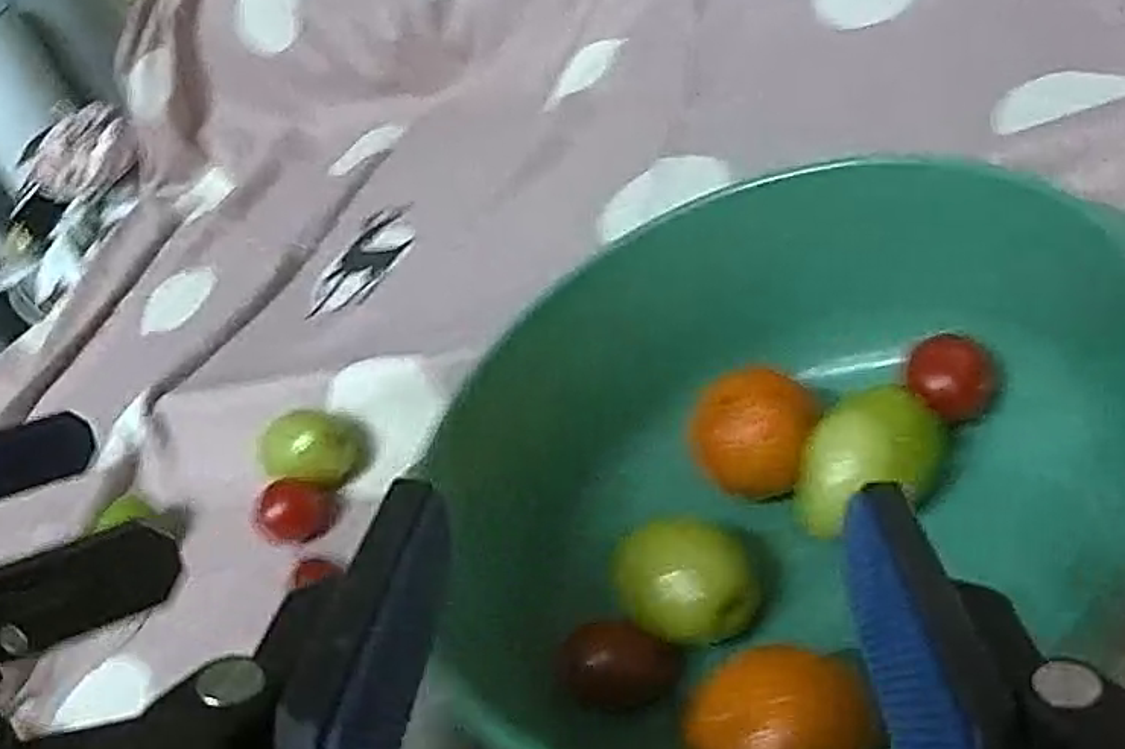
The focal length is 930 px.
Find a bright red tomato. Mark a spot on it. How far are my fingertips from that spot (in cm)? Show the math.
Where the fingertips would meet: at (662, 524), depth: about 12.9 cm
Bright red tomato: at (955, 376), depth: about 27.8 cm
Forward = object depth - fingertip depth = 27.8 - 12.9 = 14.9 cm
Right of the fingertips: about 9.2 cm
Down from the fingertips: about -0.3 cm
Distance = sqrt(forward^2 + right^2 + down^2) = sqrt(14.9^2 + 9.2^2 + (-0.3)^2) = 17.5 cm
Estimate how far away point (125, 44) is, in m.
0.770
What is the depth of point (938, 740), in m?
0.078
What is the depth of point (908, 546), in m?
0.102
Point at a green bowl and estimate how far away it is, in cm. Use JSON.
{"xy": [820, 272], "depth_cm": 31.1}
